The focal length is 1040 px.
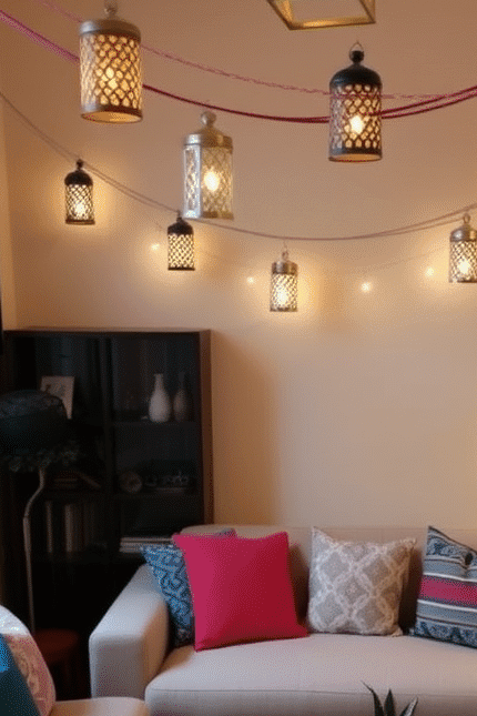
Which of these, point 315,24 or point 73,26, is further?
point 73,26

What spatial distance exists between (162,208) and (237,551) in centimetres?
150

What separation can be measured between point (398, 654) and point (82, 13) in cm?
281

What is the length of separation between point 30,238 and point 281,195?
107cm

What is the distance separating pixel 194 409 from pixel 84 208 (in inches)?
34.8

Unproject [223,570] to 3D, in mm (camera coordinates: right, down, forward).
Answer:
(-56, 775, 3740)

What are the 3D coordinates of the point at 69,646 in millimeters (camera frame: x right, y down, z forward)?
(-657, 1121, 3990)

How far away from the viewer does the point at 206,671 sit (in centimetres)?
339

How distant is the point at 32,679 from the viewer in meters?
2.98

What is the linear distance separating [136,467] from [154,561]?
0.65m

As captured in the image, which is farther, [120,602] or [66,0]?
[66,0]

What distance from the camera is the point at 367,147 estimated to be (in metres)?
2.40

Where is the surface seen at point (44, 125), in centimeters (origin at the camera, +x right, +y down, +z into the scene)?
(-78, -92, 449)

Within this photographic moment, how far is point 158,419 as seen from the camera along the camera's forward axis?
4306mm

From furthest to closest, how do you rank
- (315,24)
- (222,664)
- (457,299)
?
(457,299) > (222,664) > (315,24)

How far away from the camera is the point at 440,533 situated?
3898 mm

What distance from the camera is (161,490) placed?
4.33 metres

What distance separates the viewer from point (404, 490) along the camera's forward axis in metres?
4.31

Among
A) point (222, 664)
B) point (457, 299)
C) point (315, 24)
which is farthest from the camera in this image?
point (457, 299)

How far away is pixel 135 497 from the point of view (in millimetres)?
4303

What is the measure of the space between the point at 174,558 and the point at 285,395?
913 millimetres

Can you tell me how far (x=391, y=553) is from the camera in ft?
12.6

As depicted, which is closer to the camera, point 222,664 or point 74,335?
point 222,664
